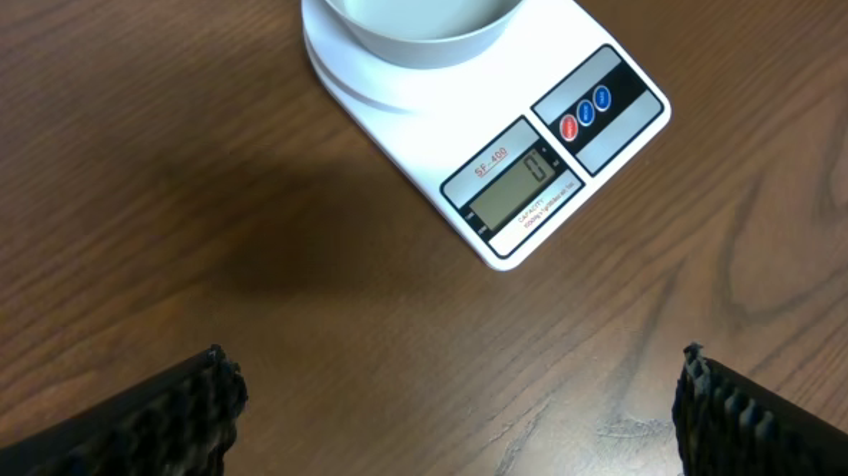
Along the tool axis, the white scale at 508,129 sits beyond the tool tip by 7.6 inches.
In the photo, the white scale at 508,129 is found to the right of the gripper.
